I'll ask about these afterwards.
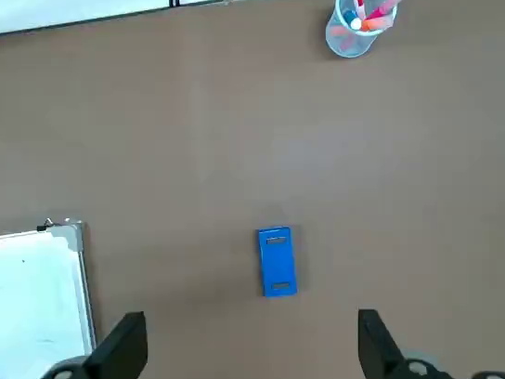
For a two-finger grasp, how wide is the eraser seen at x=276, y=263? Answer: around 6 centimeters
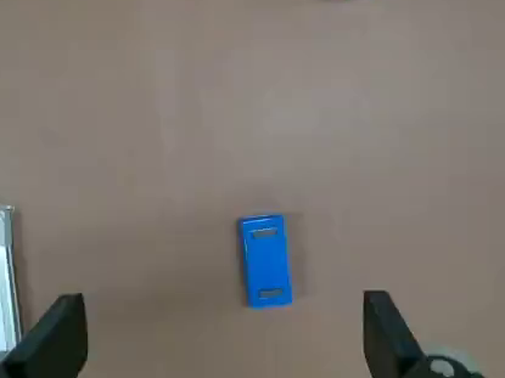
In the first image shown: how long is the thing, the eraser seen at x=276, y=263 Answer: around 11 centimeters
